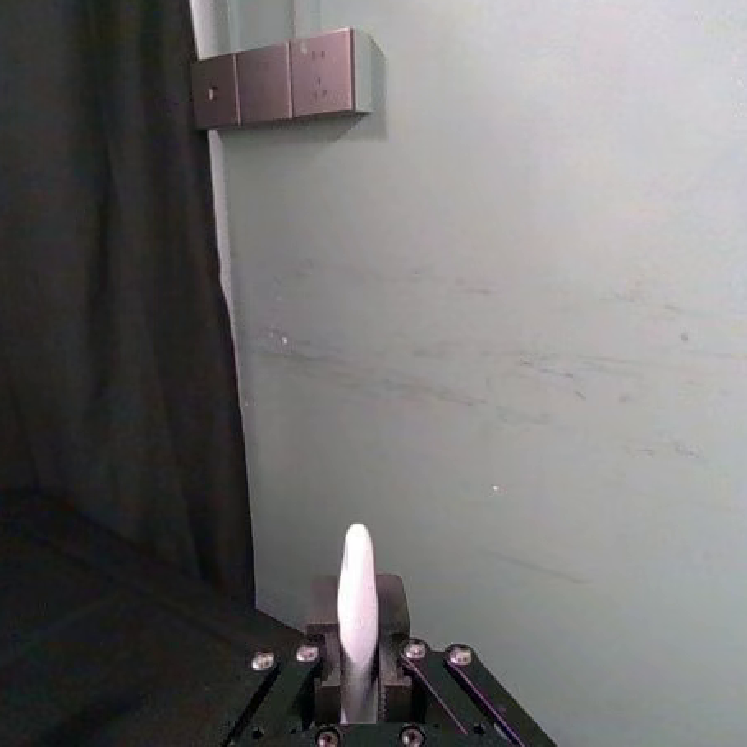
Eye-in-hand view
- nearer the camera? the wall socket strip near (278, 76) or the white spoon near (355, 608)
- the white spoon
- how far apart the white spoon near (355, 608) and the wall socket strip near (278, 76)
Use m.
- 0.750 m
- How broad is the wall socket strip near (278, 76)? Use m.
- 0.087 m
